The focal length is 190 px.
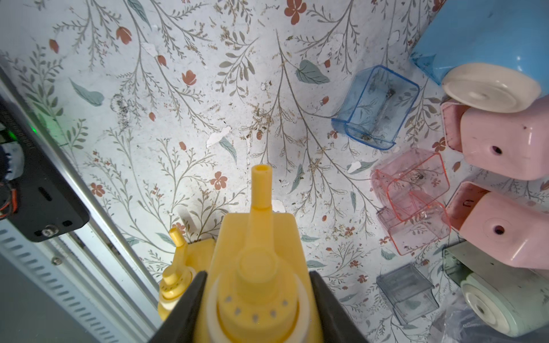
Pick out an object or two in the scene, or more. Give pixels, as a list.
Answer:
- sharpener (255, 252)

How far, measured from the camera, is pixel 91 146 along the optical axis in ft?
0.617

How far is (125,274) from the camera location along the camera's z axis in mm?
251

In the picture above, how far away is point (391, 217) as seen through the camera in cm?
24.6

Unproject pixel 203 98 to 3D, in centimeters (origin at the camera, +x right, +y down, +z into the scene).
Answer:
(-5.4, -6.2, 17.9)

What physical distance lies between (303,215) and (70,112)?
0.838ft

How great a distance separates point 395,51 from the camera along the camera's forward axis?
177 mm

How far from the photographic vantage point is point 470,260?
24.6cm

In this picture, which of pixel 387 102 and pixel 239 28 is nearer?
pixel 239 28

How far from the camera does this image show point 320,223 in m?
0.243

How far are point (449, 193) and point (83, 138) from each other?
16.39 inches

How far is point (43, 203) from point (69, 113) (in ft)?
0.313

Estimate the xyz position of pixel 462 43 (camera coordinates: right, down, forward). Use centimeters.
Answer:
(13.9, -8.2, 13.3)

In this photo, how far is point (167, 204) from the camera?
0.218m

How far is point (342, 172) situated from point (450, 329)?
32.8 centimetres

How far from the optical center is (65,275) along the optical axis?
0.795ft

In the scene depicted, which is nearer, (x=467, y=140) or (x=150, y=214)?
(x=467, y=140)

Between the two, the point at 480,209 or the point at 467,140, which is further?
the point at 480,209
